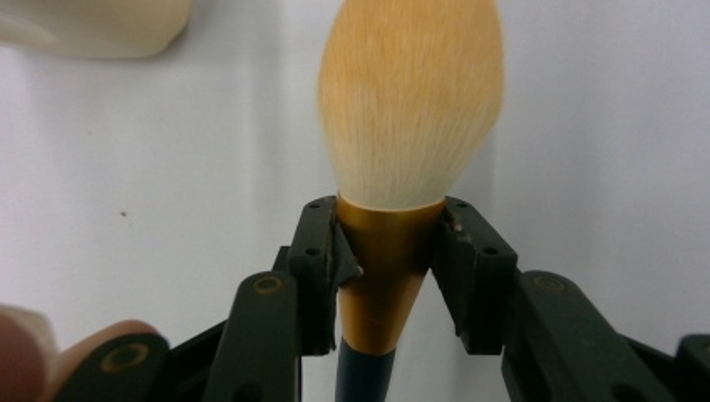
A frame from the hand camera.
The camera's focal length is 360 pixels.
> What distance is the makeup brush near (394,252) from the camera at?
84 millimeters
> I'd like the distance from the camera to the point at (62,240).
143 millimeters
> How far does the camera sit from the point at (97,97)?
136 millimeters
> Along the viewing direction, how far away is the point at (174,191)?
136 millimeters
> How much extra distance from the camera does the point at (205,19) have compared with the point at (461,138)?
58 millimeters
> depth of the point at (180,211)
137 millimeters
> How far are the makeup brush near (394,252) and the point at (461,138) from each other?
30 millimeters
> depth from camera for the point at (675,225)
123 millimeters
